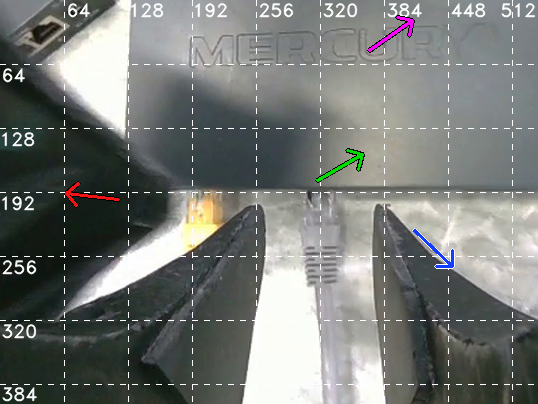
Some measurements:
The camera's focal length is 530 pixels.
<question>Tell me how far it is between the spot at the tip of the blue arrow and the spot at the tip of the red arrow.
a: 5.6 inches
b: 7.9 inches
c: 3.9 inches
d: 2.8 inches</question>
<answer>a: 5.6 inches</answer>
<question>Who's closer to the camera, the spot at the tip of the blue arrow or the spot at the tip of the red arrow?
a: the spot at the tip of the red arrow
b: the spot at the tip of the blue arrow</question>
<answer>a: the spot at the tip of the red arrow</answer>
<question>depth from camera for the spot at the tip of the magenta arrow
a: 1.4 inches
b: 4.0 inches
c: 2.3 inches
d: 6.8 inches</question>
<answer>d: 6.8 inches</answer>
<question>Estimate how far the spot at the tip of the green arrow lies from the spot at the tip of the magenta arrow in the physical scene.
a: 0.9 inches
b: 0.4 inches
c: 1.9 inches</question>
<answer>c: 1.9 inches</answer>
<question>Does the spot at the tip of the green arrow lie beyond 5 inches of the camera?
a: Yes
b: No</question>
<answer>a: Yes</answer>
